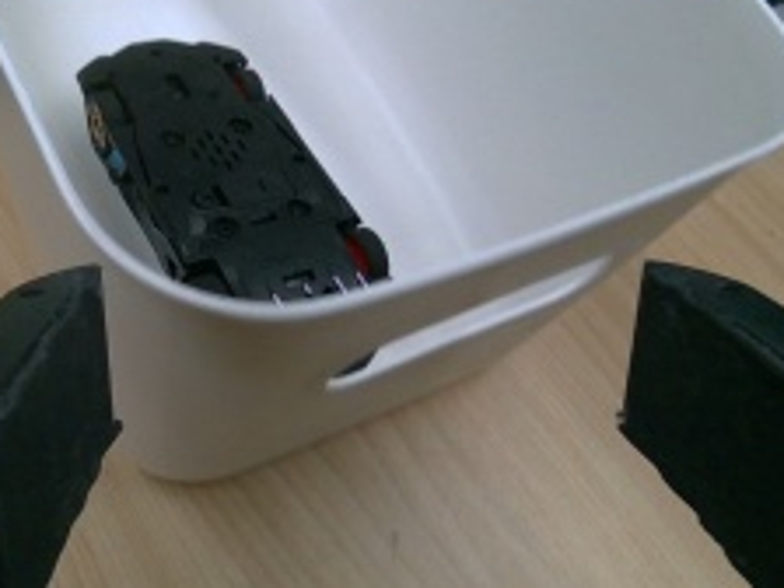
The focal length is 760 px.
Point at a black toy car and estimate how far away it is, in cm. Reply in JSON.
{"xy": [232, 176], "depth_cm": 25.2}
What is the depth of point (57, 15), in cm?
33.2
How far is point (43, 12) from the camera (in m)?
0.332
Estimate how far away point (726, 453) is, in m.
0.079
